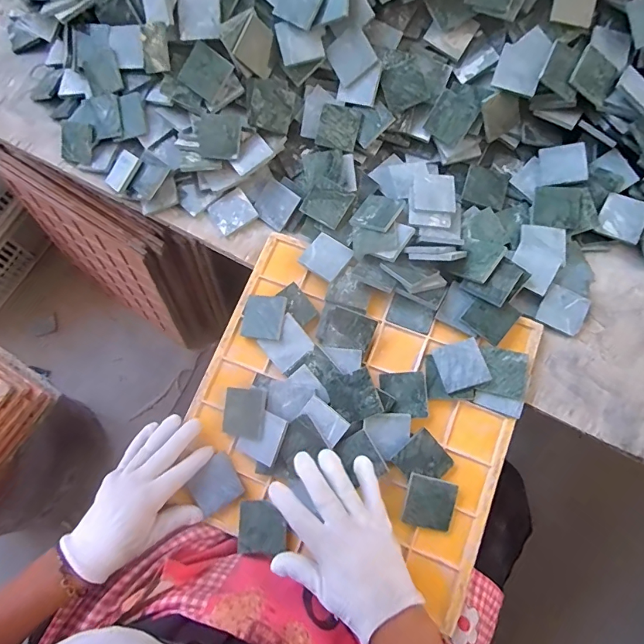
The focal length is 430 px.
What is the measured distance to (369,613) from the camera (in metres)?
0.341

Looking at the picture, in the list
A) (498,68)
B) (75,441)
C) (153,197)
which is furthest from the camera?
(75,441)

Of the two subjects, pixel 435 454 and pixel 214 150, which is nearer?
pixel 435 454

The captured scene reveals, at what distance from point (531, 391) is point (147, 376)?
0.831 meters

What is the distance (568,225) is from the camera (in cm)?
50.0

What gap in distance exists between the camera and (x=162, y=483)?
0.425 meters

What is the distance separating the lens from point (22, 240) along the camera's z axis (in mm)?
1041

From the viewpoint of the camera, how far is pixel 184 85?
21.05 inches

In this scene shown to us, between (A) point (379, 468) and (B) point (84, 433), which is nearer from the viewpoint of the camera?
(A) point (379, 468)

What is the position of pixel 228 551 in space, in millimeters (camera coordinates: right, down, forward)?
(-96, 235, 444)

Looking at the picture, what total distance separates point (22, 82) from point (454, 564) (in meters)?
0.861

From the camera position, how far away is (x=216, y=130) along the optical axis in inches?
21.33

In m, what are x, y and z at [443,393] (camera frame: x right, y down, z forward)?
(0.129, 0.075, 0.458)

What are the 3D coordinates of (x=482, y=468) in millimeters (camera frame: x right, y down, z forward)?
(165, 150, 445)

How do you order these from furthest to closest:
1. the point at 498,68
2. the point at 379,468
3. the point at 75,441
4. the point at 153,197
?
the point at 75,441 > the point at 153,197 > the point at 498,68 > the point at 379,468

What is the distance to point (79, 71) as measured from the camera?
23.07 inches

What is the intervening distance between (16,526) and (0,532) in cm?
3.8

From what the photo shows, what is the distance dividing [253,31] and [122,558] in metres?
0.586

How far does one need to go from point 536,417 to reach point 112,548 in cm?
85.9

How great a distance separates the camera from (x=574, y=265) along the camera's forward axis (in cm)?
50.1

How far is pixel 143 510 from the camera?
0.412 m

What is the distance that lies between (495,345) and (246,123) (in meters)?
0.396

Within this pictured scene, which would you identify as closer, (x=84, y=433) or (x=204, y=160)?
(x=204, y=160)
